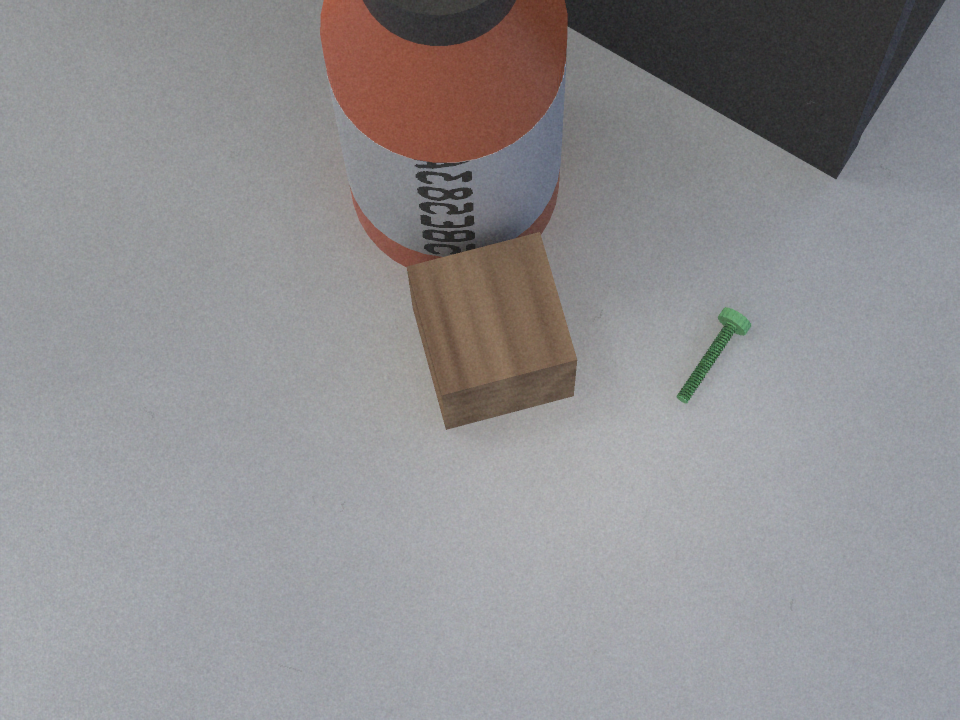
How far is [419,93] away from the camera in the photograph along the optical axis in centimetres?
40.9

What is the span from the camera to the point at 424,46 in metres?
0.400

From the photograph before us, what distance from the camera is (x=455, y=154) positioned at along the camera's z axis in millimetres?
425

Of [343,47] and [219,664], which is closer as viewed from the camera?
[343,47]

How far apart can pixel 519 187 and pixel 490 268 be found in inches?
0.81

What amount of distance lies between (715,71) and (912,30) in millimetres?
48

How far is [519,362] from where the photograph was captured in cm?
46.2

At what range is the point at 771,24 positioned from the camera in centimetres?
45.3

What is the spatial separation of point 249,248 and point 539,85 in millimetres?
106

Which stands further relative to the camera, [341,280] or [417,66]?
[341,280]

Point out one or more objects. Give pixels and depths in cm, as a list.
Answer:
- block (493, 330): 46.4 cm

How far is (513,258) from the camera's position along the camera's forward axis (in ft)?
1.535

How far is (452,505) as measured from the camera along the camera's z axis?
483 mm

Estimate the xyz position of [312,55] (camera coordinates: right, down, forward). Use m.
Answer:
(-0.038, -0.069, 0.512)

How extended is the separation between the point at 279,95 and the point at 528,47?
0.371 feet

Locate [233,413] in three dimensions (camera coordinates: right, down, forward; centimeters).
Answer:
(-5.4, 1.2, 48.9)

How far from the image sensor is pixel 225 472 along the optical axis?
0.486 m

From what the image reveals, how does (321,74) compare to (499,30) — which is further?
(321,74)
